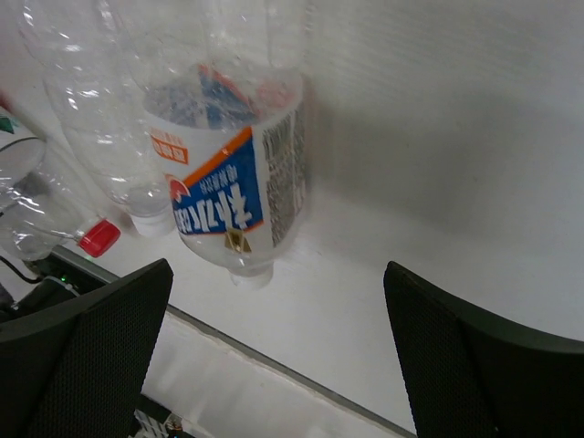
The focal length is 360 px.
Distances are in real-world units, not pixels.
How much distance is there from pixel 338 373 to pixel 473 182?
25.5 centimetres

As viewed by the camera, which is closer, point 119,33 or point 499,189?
point 499,189

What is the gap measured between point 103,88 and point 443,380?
25.6cm

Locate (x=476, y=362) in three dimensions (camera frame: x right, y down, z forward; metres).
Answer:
(0.039, 0.029, 0.074)

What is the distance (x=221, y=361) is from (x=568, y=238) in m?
0.402

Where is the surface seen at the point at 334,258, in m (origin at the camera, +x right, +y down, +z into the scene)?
(0.030, 0.024, 0.252)

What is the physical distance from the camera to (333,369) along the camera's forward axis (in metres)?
0.356

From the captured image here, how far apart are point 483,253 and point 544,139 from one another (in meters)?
0.071

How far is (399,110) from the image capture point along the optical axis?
167 millimetres

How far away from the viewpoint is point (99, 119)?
0.811 ft

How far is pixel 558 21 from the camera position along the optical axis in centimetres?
12.4

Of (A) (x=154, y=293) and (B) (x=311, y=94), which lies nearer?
(A) (x=154, y=293)

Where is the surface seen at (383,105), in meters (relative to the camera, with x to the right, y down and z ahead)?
(0.043, -0.056, 0.168)

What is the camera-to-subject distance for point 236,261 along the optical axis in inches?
7.40

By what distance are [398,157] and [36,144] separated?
28.5 centimetres

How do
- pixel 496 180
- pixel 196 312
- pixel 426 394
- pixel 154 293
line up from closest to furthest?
pixel 426 394
pixel 154 293
pixel 496 180
pixel 196 312

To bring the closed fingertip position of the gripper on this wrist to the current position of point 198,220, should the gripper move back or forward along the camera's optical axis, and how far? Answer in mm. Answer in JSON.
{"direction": "forward", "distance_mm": 28}

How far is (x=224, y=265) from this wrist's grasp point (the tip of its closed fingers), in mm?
54

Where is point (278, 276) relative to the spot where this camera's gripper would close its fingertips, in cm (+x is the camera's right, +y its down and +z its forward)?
(-0.5, 2.6, 14.4)

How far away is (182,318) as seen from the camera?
0.432m

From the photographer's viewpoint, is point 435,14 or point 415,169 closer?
point 435,14

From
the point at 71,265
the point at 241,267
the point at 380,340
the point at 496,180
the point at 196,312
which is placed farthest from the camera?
the point at 71,265

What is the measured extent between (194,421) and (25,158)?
0.683 metres

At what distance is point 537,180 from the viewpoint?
0.161 m

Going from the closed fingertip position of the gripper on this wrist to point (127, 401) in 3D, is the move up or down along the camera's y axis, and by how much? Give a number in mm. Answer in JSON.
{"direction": "down", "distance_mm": 38}

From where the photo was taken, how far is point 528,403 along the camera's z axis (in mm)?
60

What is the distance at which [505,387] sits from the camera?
0.064 metres
